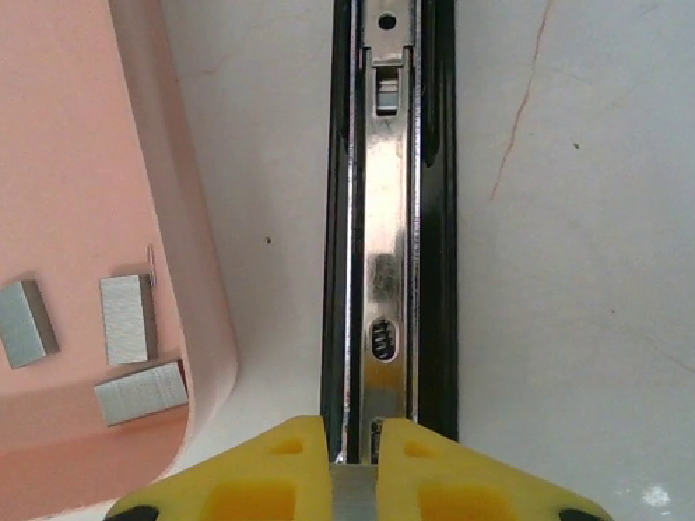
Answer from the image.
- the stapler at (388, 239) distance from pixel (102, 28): 11.2 cm
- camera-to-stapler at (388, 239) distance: 11.7 cm
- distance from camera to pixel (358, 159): 11.8 cm
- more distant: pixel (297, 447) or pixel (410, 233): pixel (410, 233)
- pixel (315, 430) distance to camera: 8.6 cm
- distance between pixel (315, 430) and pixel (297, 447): 0.5 cm
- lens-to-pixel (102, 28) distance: 16.0 cm
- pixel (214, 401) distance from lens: 12.8 cm
